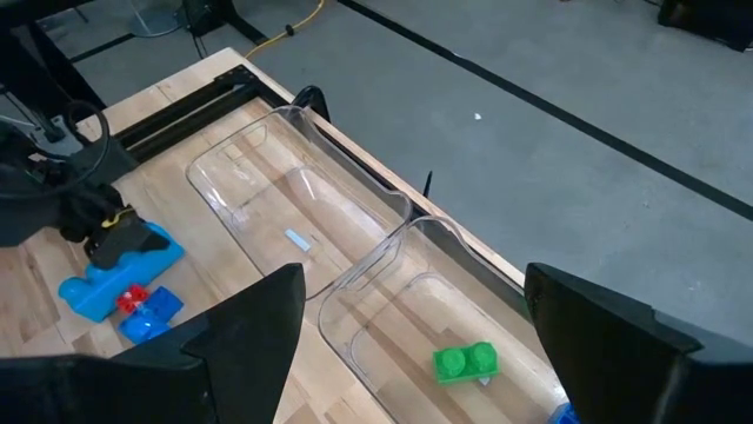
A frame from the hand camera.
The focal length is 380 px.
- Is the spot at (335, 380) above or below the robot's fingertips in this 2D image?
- below
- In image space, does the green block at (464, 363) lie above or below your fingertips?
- below
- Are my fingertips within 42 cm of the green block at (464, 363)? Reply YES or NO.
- YES
